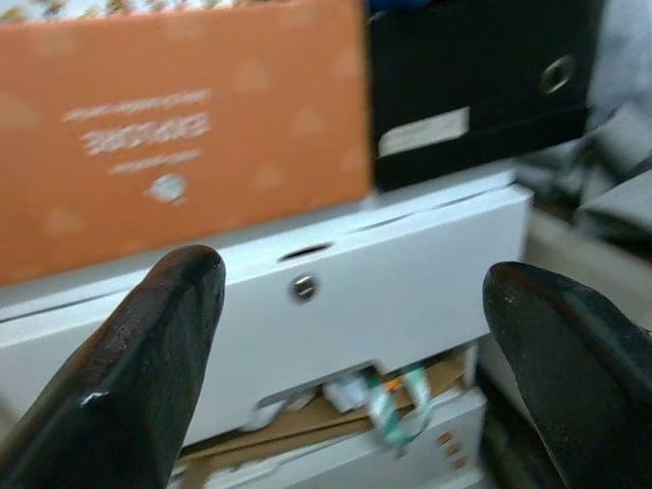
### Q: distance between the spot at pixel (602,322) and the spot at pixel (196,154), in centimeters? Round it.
24

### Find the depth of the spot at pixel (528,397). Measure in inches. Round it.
3

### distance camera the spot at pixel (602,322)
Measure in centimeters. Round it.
7

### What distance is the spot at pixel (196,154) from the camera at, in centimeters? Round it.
25

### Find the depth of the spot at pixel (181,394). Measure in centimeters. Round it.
7

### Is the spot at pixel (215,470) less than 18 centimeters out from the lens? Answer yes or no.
No.

